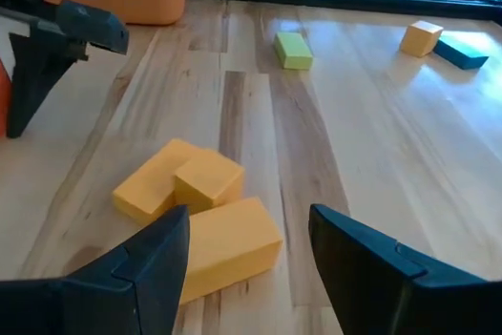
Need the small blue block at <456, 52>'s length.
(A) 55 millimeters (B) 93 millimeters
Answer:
(A)
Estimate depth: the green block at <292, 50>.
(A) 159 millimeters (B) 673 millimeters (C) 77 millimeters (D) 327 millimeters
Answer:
(D)
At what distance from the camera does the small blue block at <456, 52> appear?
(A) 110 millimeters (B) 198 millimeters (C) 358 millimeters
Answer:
(C)
